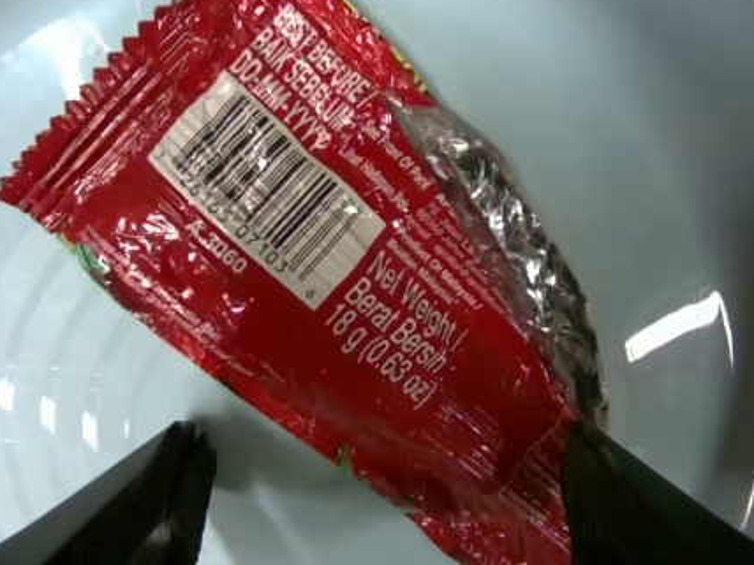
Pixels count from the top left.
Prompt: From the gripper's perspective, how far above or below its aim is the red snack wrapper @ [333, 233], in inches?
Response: I'd say 1.4 inches up.

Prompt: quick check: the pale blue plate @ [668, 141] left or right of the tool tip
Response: That's right.

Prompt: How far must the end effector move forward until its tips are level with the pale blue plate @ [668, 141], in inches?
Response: Close to 0.6 inches.

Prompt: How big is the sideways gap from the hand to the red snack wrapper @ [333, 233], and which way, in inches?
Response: About 0.3 inches left.

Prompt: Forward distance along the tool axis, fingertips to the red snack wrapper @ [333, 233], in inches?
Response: Roughly 0.3 inches.

